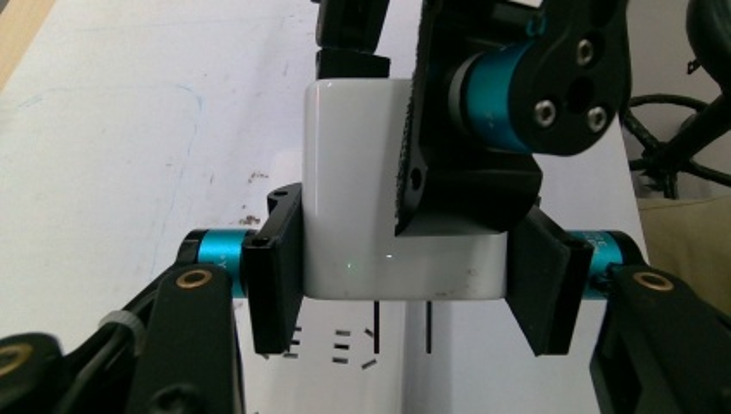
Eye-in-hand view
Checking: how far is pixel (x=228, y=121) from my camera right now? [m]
about 0.286 metres
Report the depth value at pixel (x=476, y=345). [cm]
about 20.2 centimetres
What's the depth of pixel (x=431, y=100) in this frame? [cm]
about 7.8 centimetres
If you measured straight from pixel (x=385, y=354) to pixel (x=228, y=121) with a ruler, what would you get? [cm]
about 20.7 centimetres
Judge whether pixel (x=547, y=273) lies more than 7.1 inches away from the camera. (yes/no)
no
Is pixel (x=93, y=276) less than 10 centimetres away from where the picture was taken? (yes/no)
no
